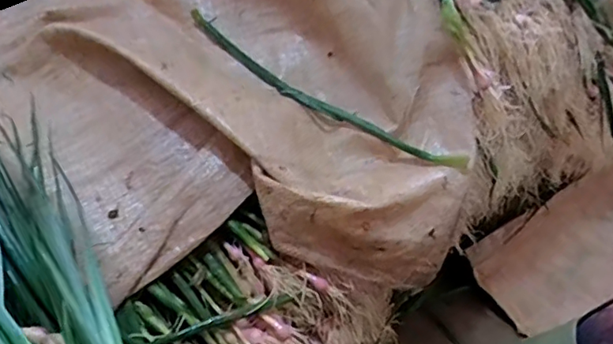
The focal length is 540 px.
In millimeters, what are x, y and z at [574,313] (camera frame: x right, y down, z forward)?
(379, 201, 760)

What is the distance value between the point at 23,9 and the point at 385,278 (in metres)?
0.473

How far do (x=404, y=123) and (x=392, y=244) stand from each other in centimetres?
11.5

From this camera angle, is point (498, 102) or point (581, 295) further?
point (581, 295)

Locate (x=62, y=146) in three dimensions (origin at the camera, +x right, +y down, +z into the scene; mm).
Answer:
(-227, -24, 506)

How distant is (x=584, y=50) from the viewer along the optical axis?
0.569 m

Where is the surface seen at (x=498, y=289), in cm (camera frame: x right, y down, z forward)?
(26.8, 16.3, 75.0)

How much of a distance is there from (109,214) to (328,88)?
0.780ft

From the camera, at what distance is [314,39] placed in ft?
1.764

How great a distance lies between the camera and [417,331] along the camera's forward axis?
73.8 cm

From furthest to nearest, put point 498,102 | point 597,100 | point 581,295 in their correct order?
1. point 581,295
2. point 597,100
3. point 498,102

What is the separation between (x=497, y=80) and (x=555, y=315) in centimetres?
39.8

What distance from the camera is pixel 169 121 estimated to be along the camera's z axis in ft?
1.704

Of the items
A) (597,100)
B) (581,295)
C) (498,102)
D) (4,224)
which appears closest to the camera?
(4,224)

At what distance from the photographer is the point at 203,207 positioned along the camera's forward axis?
484mm

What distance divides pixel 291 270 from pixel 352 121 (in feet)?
0.489

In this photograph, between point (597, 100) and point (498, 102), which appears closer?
point (498, 102)

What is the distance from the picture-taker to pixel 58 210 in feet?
1.553

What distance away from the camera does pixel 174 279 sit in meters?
0.472

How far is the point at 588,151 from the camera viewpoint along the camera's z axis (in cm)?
75.0

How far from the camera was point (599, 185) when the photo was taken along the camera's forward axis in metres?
0.946

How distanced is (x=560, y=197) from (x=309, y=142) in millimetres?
509
